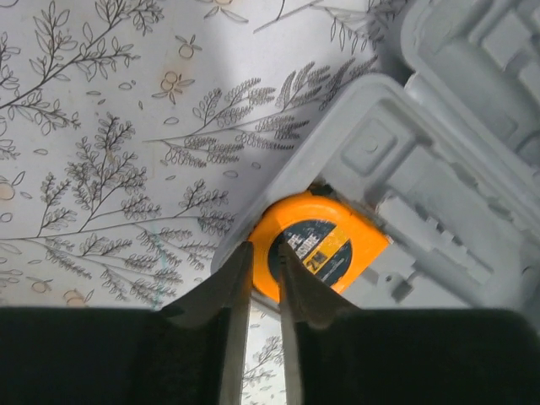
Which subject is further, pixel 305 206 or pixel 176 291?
pixel 176 291

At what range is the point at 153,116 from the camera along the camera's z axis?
5.81 inches

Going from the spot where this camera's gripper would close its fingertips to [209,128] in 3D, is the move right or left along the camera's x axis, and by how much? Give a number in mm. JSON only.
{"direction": "left", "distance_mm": 25}

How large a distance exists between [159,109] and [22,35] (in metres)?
0.058

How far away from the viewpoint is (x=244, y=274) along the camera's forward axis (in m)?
0.104

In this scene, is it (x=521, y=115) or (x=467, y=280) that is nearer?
(x=521, y=115)

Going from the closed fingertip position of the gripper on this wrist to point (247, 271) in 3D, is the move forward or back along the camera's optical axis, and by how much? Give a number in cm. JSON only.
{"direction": "back", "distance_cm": 3.7}

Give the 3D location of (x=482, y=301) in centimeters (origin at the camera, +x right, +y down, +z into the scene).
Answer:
(13.1, 5.9, 20.2)

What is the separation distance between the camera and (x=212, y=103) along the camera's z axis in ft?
0.487

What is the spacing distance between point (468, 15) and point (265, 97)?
9.8cm

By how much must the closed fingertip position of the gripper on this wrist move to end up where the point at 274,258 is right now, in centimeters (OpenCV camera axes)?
(0.5, 0.5, 0.2)

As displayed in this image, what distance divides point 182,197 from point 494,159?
14.8 centimetres

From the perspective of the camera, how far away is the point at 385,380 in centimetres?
3.0

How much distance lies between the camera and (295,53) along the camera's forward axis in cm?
14.4

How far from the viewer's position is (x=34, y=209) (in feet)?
0.516

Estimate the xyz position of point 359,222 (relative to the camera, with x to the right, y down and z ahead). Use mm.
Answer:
(40, 7, 150)

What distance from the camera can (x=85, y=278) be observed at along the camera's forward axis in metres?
0.174

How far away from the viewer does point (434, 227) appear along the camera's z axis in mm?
172

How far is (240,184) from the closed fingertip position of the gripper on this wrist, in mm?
36

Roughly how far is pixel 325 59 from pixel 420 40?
44mm

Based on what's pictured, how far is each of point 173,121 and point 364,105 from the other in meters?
0.085

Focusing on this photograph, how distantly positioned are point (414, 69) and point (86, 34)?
0.139 m

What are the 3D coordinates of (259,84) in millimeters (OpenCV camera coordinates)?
(-6, -55, 148)

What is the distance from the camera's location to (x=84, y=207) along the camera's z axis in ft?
0.524

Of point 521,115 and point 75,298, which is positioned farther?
point 75,298
